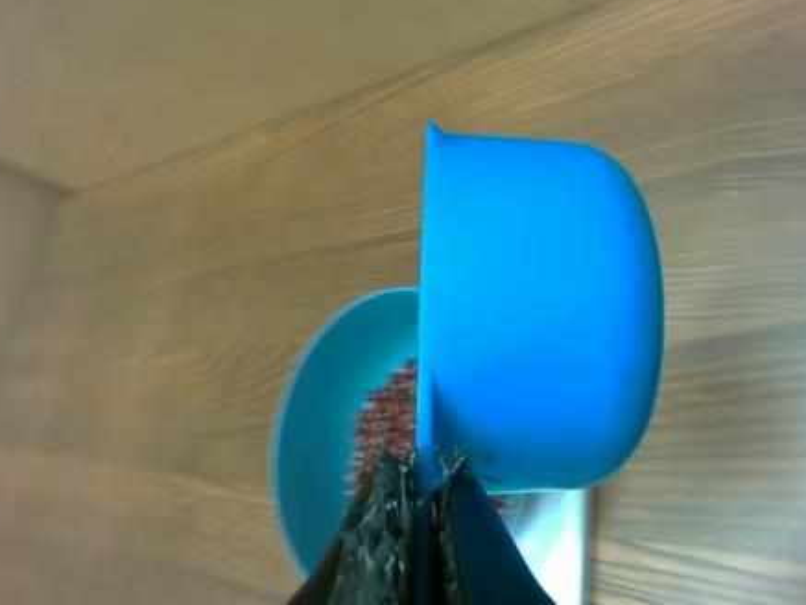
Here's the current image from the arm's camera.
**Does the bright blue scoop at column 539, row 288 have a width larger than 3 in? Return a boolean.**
false

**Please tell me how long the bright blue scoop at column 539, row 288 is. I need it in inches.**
2.8 in

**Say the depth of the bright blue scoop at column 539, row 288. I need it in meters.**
0.106 m

